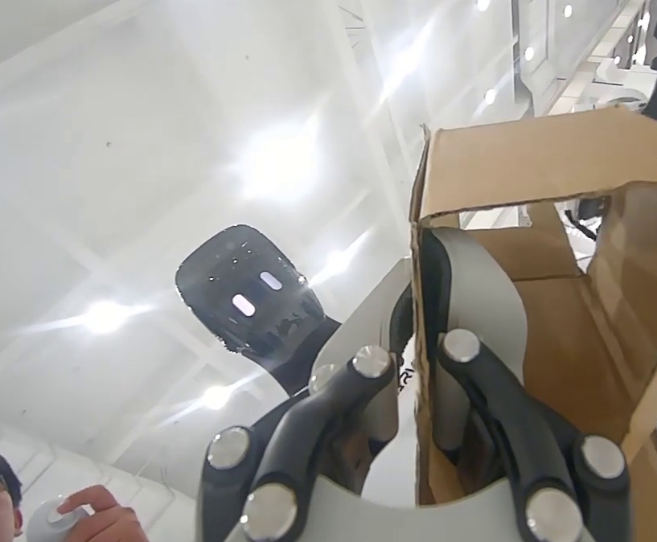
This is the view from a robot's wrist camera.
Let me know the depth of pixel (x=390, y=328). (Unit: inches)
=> 3.9
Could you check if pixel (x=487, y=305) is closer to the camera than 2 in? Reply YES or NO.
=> NO.
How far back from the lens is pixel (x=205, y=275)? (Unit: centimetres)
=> 61.4
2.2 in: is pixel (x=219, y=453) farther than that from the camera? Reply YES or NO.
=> YES.
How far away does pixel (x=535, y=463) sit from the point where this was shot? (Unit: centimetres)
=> 6.1
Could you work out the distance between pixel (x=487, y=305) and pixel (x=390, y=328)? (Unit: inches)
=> 1.0
